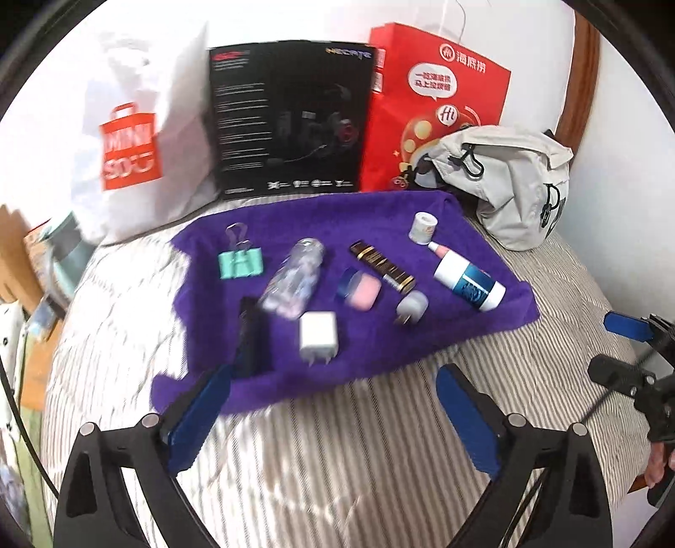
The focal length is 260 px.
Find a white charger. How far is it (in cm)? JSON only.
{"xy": [319, 337], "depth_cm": 19.0}
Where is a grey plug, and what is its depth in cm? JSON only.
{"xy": [411, 308], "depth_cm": 22.1}
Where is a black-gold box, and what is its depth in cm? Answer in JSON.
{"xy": [382, 266], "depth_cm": 26.3}
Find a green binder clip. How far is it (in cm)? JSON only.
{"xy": [241, 264], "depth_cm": 24.9}
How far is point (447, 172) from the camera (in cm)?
30.6
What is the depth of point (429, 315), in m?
0.240
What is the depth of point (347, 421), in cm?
17.8
